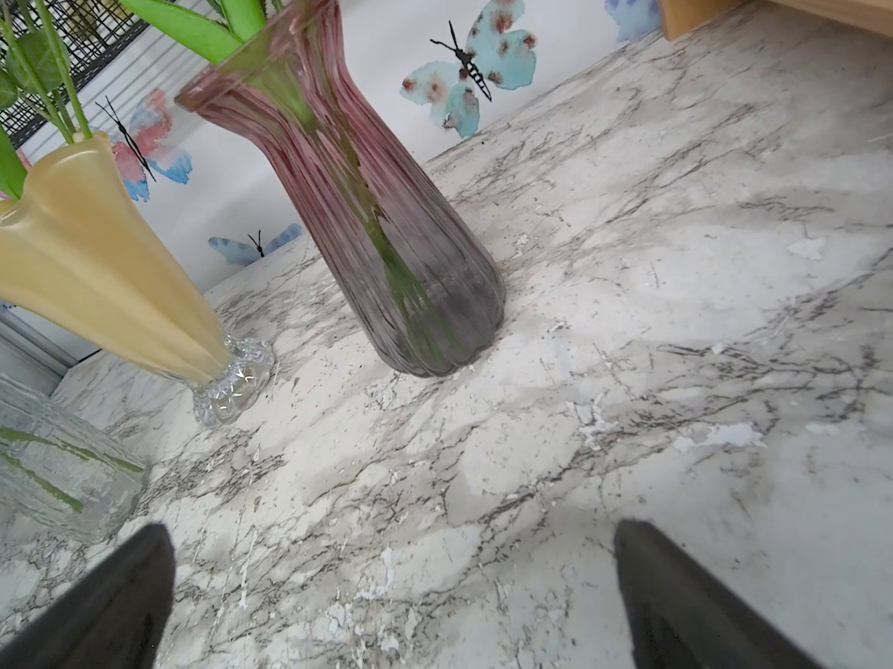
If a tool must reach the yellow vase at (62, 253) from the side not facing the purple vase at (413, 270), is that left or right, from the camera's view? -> left
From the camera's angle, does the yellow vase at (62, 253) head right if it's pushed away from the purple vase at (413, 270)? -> no
